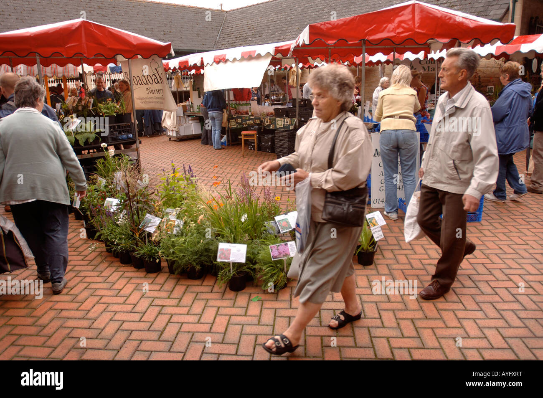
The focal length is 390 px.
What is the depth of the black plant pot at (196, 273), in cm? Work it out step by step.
Opposite edges: (186, 272), (204, 272)
Physical span: about 18.1 cm
Span in the image = 204 - 186 = 18 px
Depth = focal length * physical span / span in the image = 390 * 18.1 / 18 = 392.2 cm
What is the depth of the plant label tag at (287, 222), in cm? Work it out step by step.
Opposite edges: (274, 219), (297, 212)
Physical span: about 23.2 cm
Span in the image = sqrt((297 - 274)^2 + (219 - 212)^2) = 24 px
Depth = focal length * physical span / span in the image = 390 * 23.2 / 24 = 377.0 cm
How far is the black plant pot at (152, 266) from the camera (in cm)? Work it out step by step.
Opposite edges: (144, 265), (161, 265)
Physical span: about 17.8 cm
Span in the image = 161 - 144 = 17 px
Depth = focal length * physical span / span in the image = 390 * 17.8 / 17 = 408.4 cm
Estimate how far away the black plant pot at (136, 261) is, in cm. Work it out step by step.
Opposite edges: (134, 254), (134, 268)
Physical span: about 15.2 cm
Span in the image = 268 - 254 = 14 px
Depth = focal length * physical span / span in the image = 390 * 15.2 / 14 = 423.4 cm
